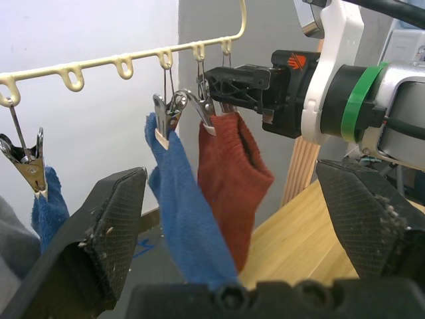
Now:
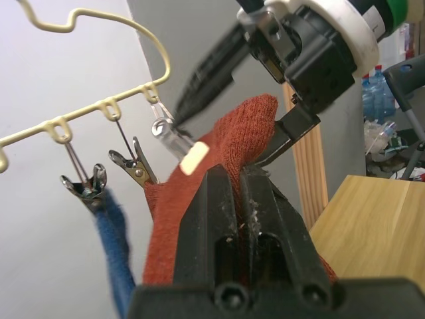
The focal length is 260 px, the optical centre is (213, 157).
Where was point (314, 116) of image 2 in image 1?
moved
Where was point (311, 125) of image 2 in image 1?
moved
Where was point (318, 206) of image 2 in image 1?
[300, 186]
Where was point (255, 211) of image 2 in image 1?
on the gripper
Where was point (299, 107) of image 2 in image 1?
moved
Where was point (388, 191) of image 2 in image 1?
hidden
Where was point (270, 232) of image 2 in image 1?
on the gripper
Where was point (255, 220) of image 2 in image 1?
on the gripper
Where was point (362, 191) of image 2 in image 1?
hidden
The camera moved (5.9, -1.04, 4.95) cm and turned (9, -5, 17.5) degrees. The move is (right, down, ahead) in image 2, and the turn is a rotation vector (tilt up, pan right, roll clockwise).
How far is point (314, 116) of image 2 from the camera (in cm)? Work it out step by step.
In image 1: it moved, so can't triangulate
Depth by eye ~ 18.3 cm
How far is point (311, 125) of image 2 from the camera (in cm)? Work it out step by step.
In image 1: it moved, so can't triangulate
Depth by eye ~ 18.8 cm
